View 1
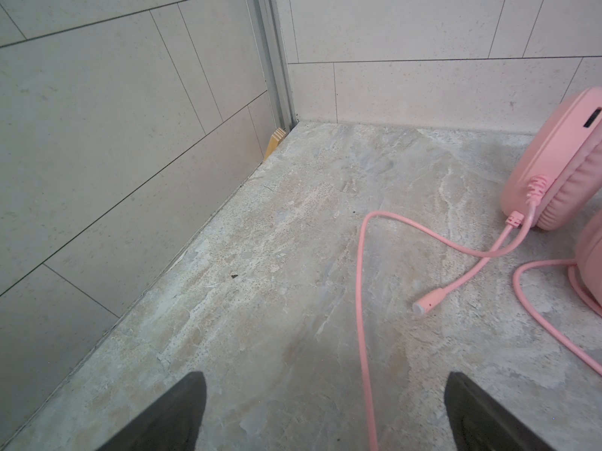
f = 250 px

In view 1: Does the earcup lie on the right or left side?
right
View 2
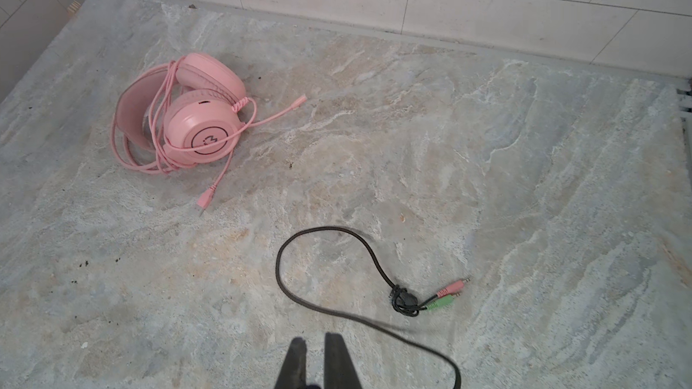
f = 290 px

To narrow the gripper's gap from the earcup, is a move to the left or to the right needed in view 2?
left
